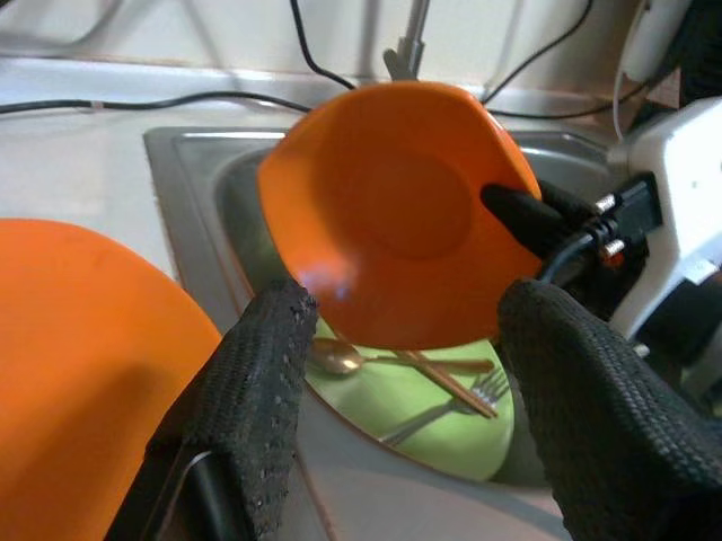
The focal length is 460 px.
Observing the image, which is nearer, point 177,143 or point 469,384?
point 469,384

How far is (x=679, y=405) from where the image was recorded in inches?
2.39

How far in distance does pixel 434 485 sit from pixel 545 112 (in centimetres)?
61.1

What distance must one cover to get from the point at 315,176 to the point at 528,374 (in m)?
0.185

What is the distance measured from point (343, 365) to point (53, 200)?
0.692ft

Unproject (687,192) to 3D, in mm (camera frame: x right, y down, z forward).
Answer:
(109, -29, 151)

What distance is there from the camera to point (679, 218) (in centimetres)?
15.2

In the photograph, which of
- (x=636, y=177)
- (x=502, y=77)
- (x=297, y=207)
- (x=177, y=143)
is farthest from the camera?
(x=502, y=77)

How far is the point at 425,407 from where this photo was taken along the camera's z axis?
0.288 meters

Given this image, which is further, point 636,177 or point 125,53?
point 125,53

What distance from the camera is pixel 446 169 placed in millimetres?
227

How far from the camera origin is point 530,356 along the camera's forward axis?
8.6 cm

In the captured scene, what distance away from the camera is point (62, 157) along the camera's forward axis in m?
0.327

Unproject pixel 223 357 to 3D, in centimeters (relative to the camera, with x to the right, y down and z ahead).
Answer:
(-2.2, 1.3, 7.1)

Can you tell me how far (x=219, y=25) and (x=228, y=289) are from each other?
1.043 ft

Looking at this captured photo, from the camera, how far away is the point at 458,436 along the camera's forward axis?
0.922 ft

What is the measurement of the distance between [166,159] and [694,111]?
33.2 centimetres

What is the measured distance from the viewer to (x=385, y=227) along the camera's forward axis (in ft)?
0.857

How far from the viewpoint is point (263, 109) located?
1.540ft

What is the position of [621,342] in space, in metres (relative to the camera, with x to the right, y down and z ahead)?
(0.041, 0.010, 0.072)

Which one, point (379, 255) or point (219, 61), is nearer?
point (379, 255)

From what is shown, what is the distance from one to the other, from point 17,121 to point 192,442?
408 millimetres

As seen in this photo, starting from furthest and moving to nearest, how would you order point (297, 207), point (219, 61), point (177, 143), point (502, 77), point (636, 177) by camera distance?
point (502, 77)
point (219, 61)
point (177, 143)
point (297, 207)
point (636, 177)
